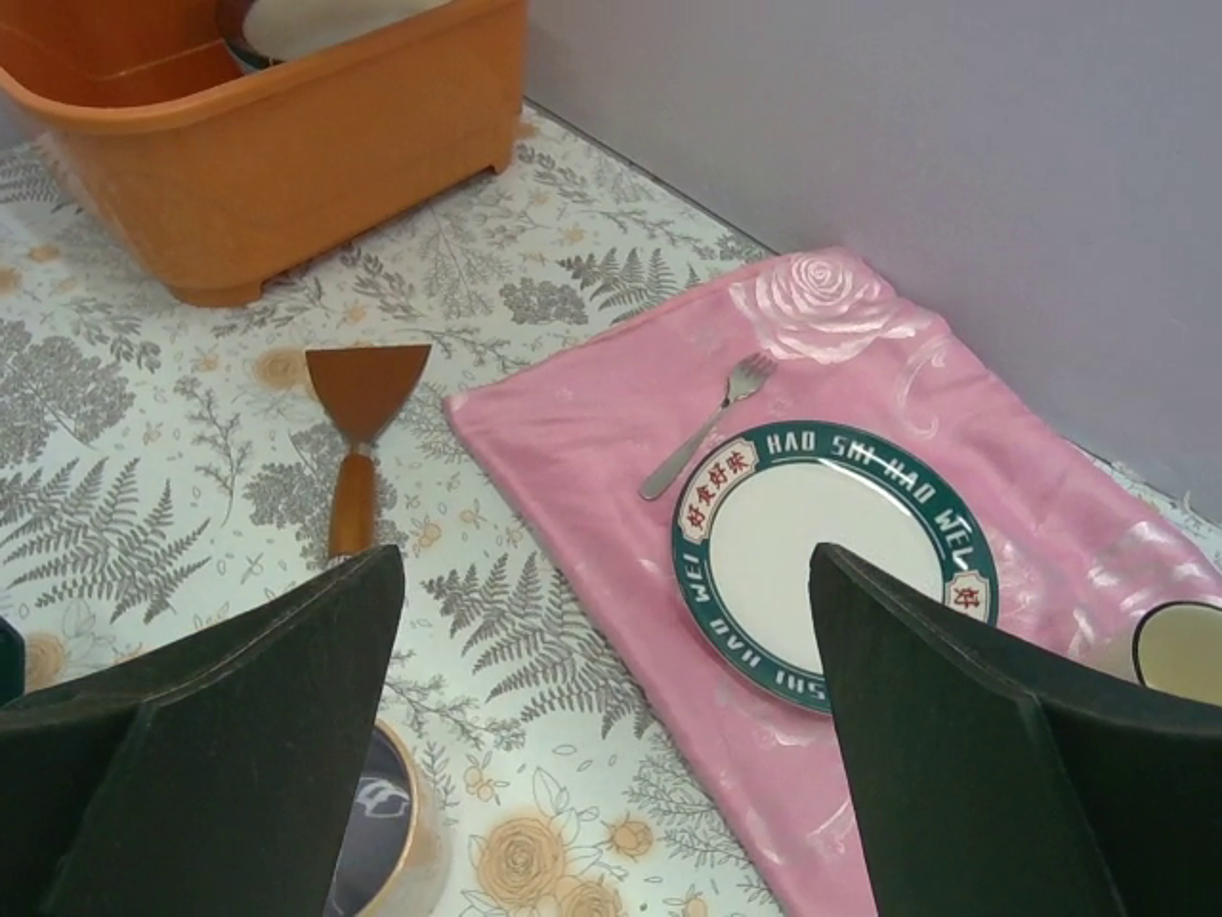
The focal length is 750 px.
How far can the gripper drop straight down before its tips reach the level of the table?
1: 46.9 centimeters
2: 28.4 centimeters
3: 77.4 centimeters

2

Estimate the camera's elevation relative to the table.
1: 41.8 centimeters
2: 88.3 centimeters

1

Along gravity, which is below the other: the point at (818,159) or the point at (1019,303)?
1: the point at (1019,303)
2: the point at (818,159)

1

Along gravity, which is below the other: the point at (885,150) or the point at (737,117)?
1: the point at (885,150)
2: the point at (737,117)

2

